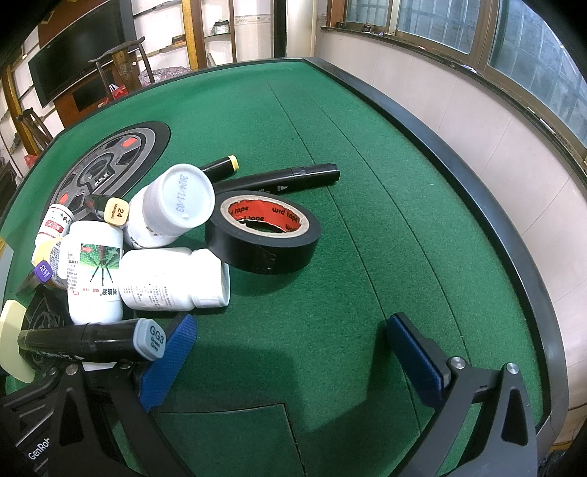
### Which is closer to the camera if you compare the point at (342, 215) and the point at (358, 357)? Reply in plain English.
The nearer to the camera, of the point at (342, 215) and the point at (358, 357), is the point at (358, 357).

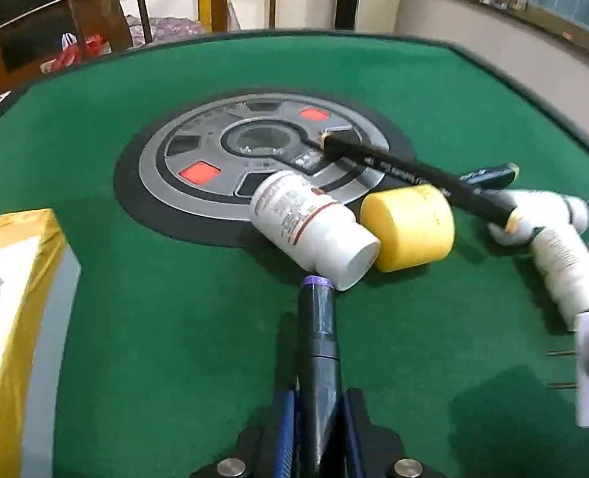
### Which is closer to the camera if you compare the point at (102, 184) and the point at (411, 280)? Reply in plain English.
The nearer to the camera, of the point at (102, 184) and the point at (411, 280), is the point at (411, 280).

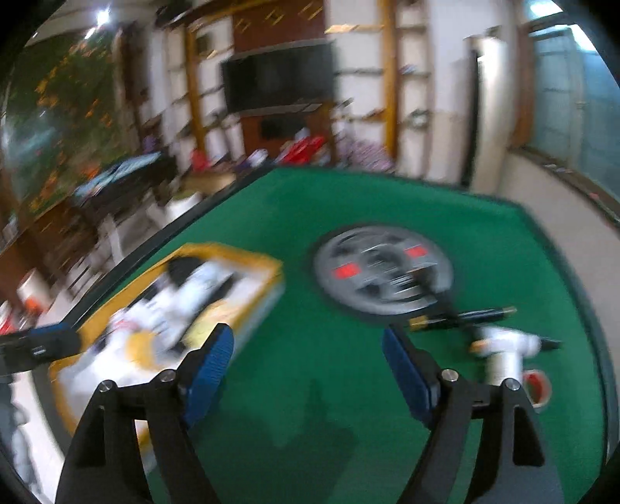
### Which is closer to the camera if you compare the point at (346, 373) and the point at (136, 138)? Reply in plain English.
The nearer to the camera, of the point at (346, 373) and the point at (136, 138), is the point at (346, 373).

